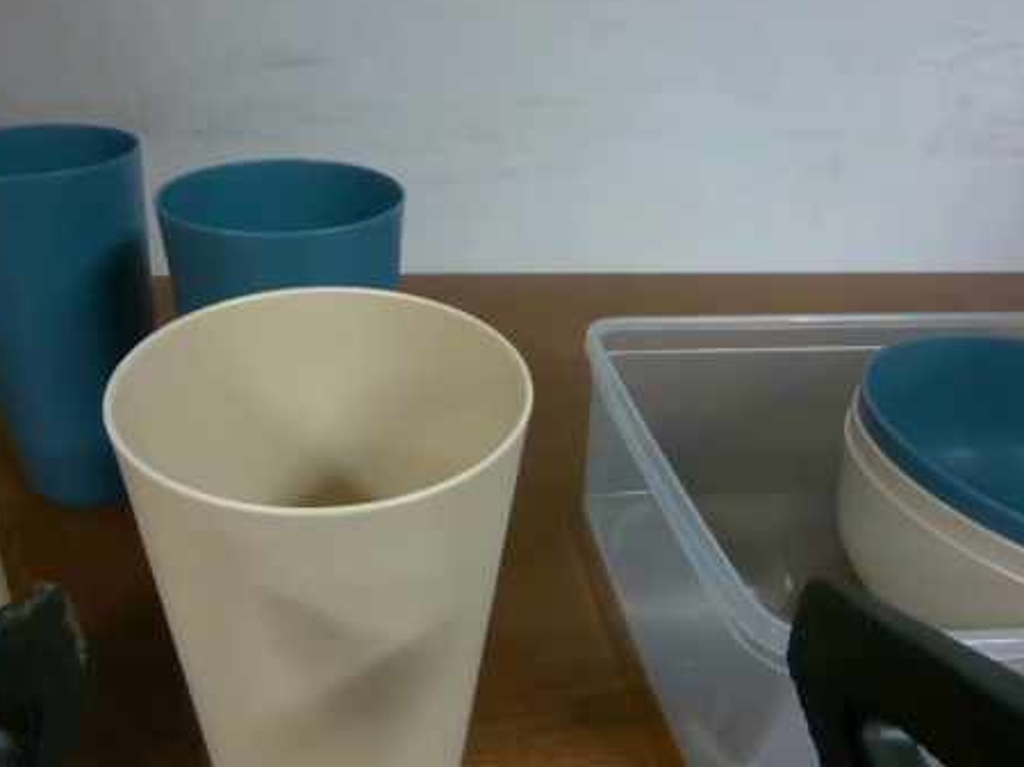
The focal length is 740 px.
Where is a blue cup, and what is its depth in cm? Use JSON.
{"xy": [30, 196], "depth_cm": 28.0}
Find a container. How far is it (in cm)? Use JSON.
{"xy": [720, 390], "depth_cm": 35.8}
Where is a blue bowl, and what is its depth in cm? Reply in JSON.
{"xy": [1022, 424], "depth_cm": 36.0}
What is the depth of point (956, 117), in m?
0.640
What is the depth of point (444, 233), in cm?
63.7
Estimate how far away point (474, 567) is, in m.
0.159
